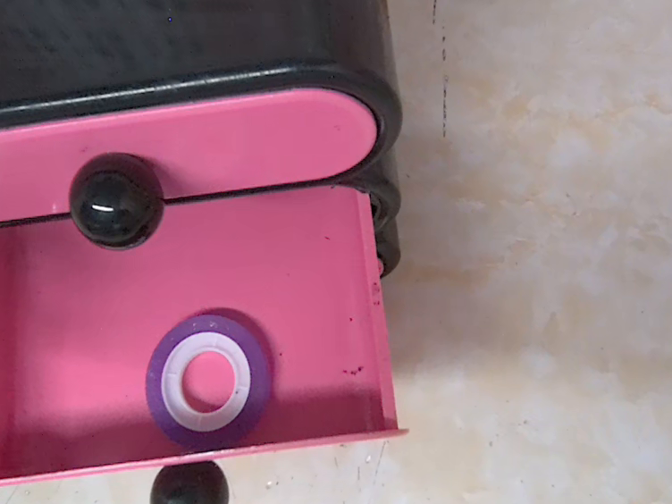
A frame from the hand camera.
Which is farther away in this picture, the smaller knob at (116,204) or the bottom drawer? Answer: bottom drawer
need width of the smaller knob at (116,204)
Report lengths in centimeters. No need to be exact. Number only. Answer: 3
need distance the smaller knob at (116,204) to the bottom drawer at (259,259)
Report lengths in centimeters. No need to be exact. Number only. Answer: 9
